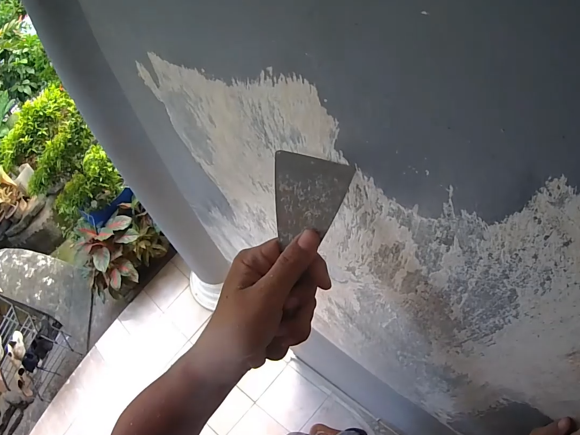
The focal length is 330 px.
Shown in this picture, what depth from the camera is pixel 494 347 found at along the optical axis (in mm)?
233

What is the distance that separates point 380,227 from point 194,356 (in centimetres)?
17.7

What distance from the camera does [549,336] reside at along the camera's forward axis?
169mm

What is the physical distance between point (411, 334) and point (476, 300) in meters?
0.15

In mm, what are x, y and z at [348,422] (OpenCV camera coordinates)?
(282, 1028, 1406)

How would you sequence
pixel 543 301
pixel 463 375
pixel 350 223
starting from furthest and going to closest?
pixel 463 375 → pixel 350 223 → pixel 543 301

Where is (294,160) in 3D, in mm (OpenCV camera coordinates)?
(3, -41, 235)

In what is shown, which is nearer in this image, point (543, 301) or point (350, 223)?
point (543, 301)

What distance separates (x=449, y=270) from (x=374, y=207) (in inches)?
2.84

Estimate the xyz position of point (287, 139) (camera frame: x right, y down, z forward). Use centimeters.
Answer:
(-0.2, -6.1, 25.1)

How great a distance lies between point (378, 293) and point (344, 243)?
0.241 ft

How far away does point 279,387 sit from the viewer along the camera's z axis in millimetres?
1605

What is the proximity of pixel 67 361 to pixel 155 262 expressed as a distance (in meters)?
0.98

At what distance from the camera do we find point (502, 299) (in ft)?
0.62

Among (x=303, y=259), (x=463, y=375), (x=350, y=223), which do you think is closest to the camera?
(x=303, y=259)

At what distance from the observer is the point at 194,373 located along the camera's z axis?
0.23 metres

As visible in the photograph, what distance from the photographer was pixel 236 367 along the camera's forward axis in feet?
0.75

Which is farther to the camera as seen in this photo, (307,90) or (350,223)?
(350,223)

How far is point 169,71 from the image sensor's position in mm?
304

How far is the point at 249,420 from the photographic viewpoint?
4.923ft

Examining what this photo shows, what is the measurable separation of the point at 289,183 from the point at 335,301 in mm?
267

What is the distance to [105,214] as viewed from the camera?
182.6 cm
